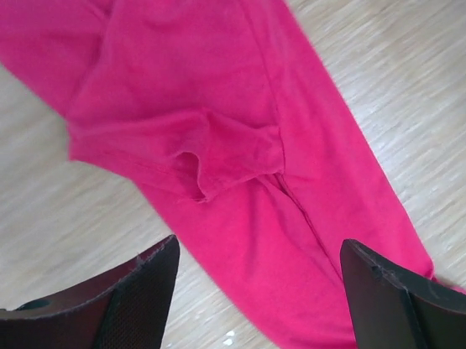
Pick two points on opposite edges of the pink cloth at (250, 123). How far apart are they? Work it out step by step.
Real span ≈ 19.9 cm
Edges: (163, 218), (315, 53)
Apparent span = sqrt((315 - 163)^2 + (218 - 53)^2) = 224 px
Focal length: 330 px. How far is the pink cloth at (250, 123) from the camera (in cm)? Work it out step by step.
Distance from the camera = focal length * real span / apparent span = 330 * 19.9 / 224 = 29.3 cm
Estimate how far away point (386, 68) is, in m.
0.31
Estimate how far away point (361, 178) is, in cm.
32.1
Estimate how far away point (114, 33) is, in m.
0.24
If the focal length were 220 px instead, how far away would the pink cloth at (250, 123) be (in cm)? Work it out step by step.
Distance from the camera = focal length * real span / apparent span = 220 * 19.9 / 224 = 19.5 cm
